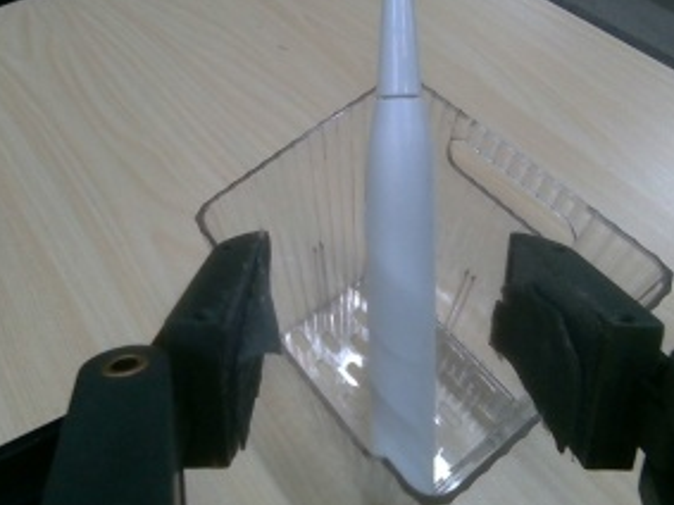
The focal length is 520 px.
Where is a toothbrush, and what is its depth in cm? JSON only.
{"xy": [398, 182], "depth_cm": 16.5}
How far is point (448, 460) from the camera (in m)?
0.218
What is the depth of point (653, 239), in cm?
28.3
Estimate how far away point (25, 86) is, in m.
0.356
